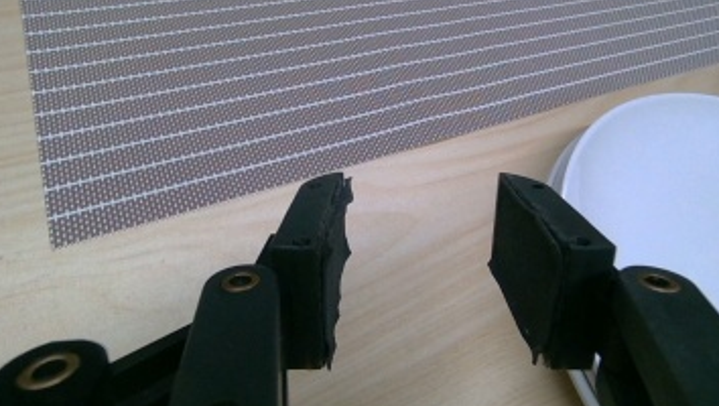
Operator: Find the depth of the spot at (224, 29).
Robot: ~22.6 centimeters.
Operator: Find the depth of the spot at (212, 122).
Robot: ~19.7 centimeters.
Operator: Find the depth of the spot at (159, 382).
Robot: ~6.6 centimeters.
Operator: Find the depth of the spot at (236, 3).
Robot: ~23.8 centimeters.
Operator: Find the depth of the spot at (655, 260).
Robot: ~18.5 centimeters.
Operator: Find the depth of the spot at (96, 70).
Robot: ~20.3 centimeters.
